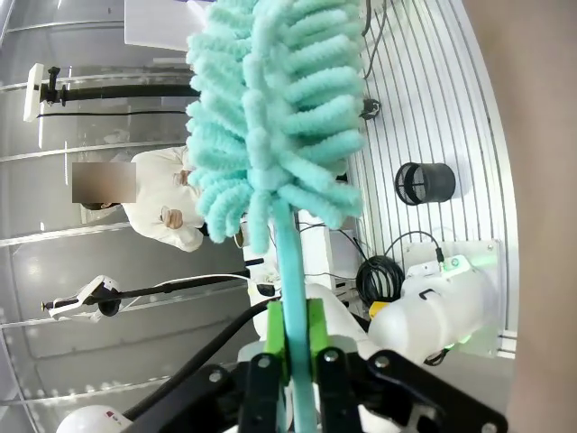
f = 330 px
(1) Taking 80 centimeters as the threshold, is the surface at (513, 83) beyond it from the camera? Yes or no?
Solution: No.
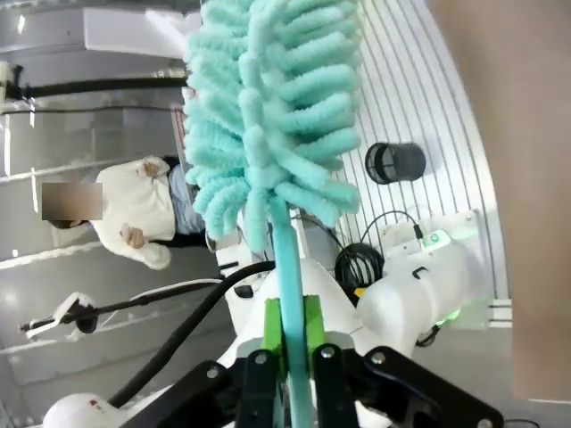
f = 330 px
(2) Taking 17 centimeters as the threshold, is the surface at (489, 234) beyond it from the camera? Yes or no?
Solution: Yes.
